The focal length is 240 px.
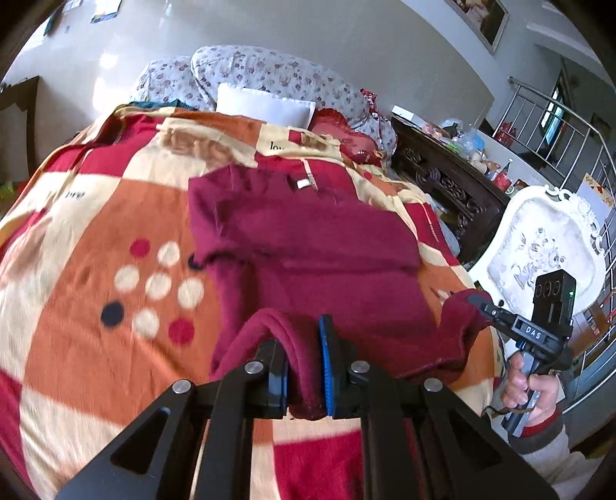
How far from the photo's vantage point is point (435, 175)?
111.7cm

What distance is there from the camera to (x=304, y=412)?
0.078 metres

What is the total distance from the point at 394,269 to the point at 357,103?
0.992 meters

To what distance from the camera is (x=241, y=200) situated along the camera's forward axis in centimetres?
32.2

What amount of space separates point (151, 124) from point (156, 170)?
198 mm

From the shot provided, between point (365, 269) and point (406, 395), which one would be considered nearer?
point (406, 395)

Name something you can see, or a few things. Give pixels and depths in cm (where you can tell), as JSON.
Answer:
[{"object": "maroon knit garment", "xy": [316, 250], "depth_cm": 32.7}, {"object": "patchwork blanket", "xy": [96, 307]}, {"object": "white pillow", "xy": [266, 103], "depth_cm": 75.9}, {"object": "dark carved cabinet", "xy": [442, 173], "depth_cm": 107.0}, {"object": "white ornate chair", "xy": [539, 246]}]

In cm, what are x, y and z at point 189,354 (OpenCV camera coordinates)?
(-11.3, 9.1, 19.4)

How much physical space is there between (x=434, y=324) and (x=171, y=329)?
37.4 cm

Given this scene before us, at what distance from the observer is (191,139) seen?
15.55 inches

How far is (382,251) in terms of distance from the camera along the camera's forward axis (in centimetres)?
37.7

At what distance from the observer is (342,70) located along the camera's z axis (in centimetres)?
105.2

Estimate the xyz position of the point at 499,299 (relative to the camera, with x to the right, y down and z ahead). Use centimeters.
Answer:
(69.6, 14.5, 63.4)

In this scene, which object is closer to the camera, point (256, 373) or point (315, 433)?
point (256, 373)

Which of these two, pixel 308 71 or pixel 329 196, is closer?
pixel 329 196

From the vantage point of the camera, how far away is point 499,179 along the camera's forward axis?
0.915m

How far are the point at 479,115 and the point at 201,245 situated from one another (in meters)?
2.485

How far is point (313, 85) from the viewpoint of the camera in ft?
2.788
